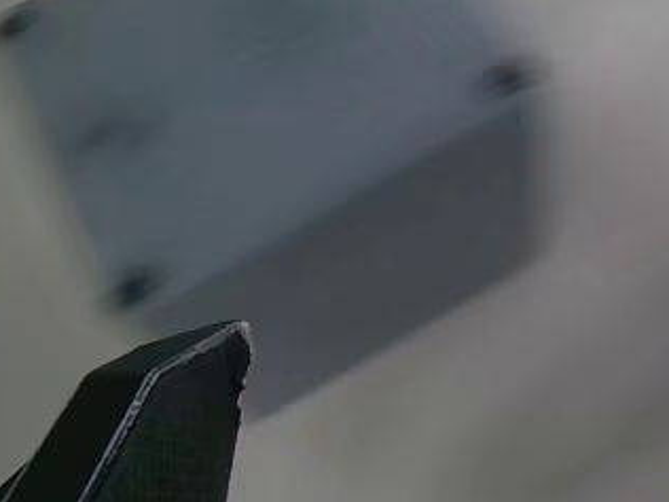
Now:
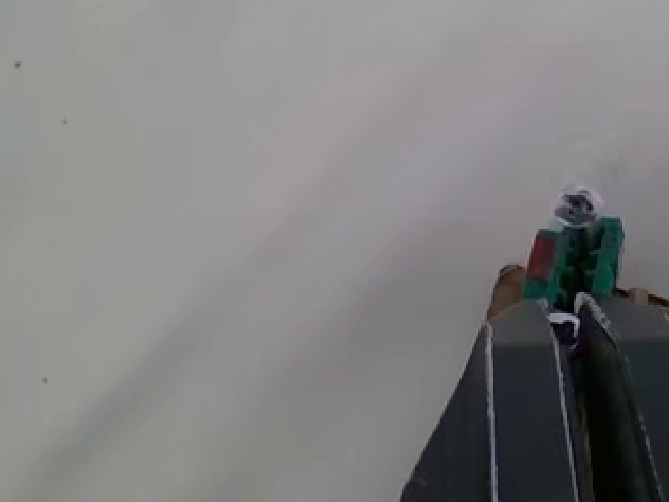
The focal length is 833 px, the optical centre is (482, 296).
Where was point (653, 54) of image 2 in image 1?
out of view
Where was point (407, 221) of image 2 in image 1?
out of view
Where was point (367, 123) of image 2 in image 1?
out of view
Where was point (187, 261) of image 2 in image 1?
out of view
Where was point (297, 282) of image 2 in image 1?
out of view
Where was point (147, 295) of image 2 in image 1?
out of view
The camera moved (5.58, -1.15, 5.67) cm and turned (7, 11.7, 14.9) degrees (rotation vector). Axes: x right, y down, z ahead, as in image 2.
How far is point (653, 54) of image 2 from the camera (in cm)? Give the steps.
Match in image 1: out of view, so can't triangulate
Depth ≈ 15.0 cm
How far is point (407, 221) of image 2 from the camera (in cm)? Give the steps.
Match in image 1: out of view, so can't triangulate
Depth ≈ 13.3 cm
